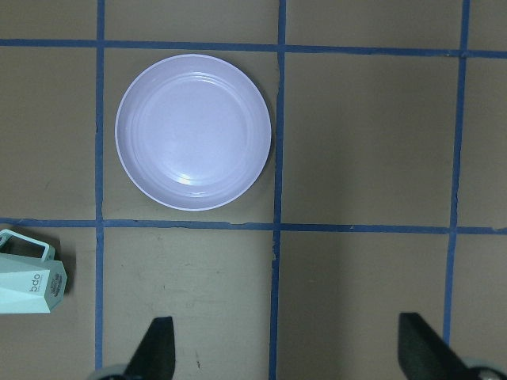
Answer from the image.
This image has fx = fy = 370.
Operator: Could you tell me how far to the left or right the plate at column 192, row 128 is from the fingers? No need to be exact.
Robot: 4 inches to the left
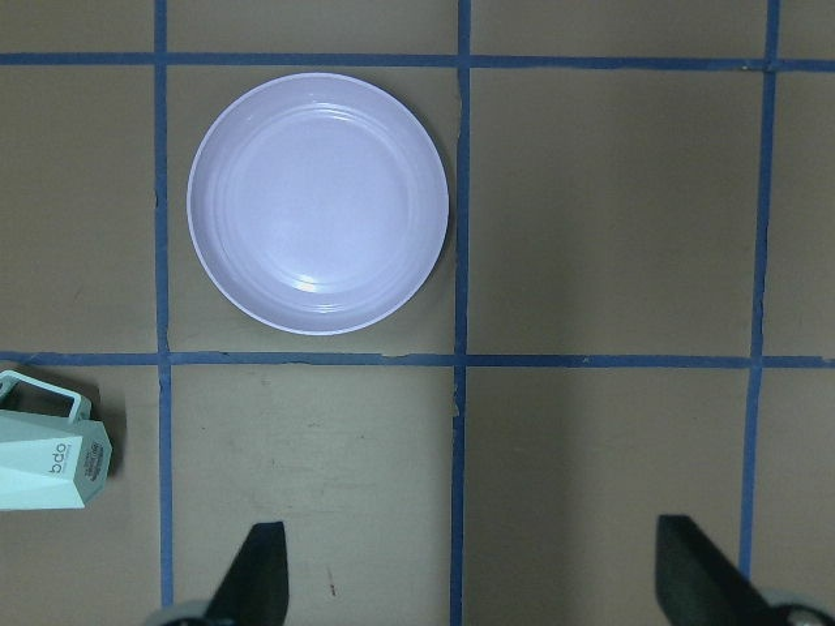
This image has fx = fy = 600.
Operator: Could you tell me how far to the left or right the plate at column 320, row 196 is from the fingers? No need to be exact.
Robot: 4 inches to the left
